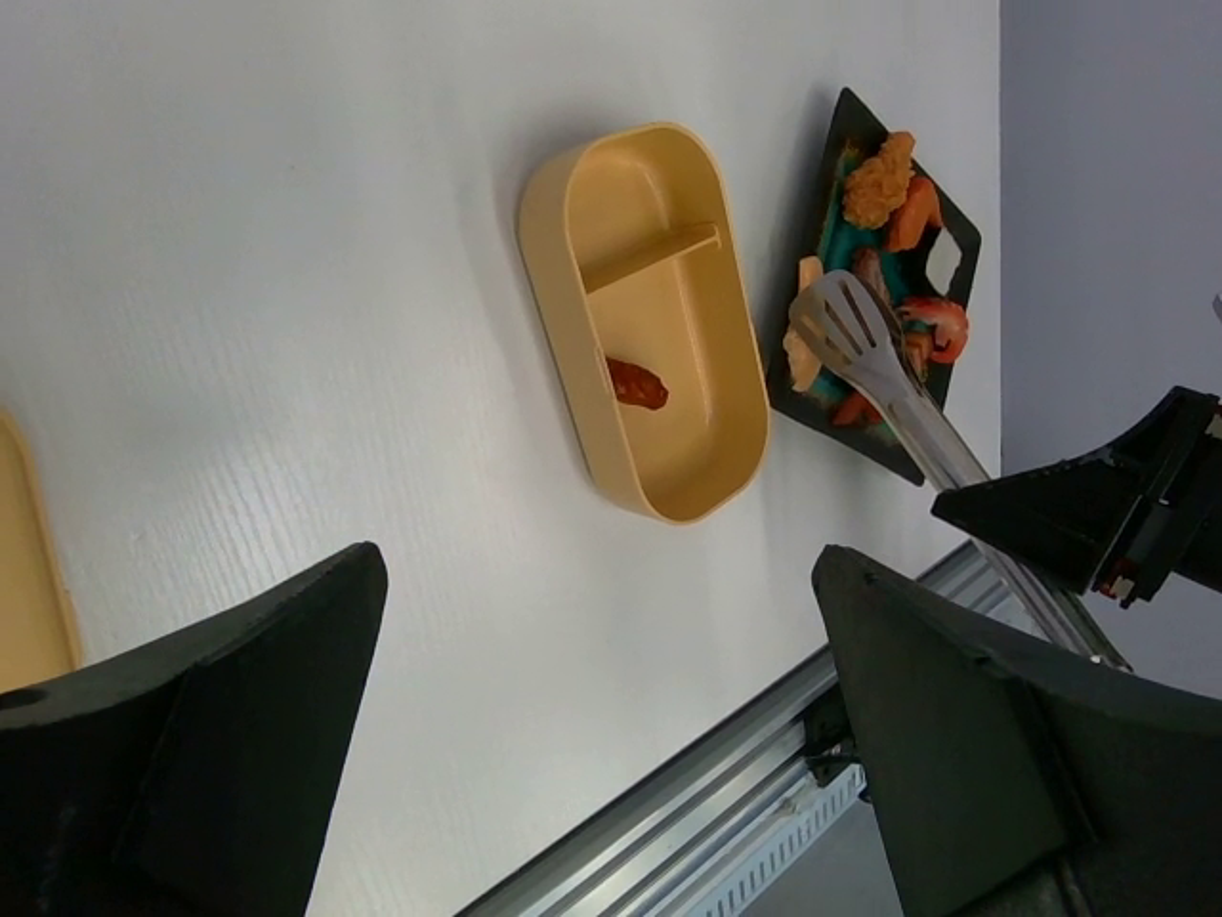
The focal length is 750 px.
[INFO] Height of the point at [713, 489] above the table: 2.9 cm.
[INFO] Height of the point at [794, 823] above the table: 0.0 cm.
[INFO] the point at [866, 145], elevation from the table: 1.5 cm.
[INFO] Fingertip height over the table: 18.8 cm.
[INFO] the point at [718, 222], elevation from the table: 3.5 cm.
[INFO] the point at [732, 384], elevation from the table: 2.4 cm.
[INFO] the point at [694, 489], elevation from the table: 2.0 cm.
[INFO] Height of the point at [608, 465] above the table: 2.3 cm.
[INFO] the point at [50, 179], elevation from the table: 0.0 cm.
